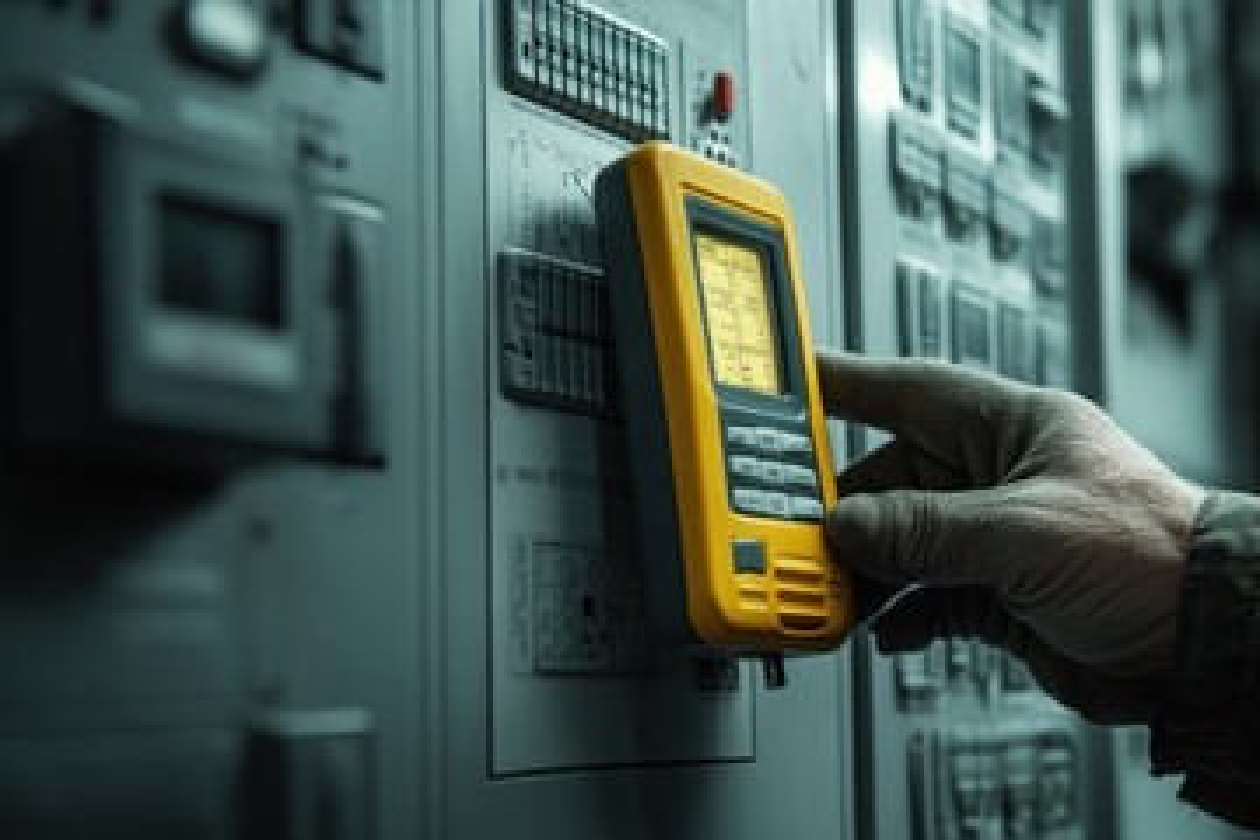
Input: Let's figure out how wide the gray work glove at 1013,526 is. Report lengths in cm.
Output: 11.7
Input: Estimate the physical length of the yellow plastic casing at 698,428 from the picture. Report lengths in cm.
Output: 17.7
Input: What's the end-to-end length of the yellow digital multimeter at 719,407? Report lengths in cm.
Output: 18.1
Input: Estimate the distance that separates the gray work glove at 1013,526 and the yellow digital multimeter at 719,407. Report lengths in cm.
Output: 13.6
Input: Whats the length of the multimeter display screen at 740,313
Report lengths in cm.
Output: 5.7
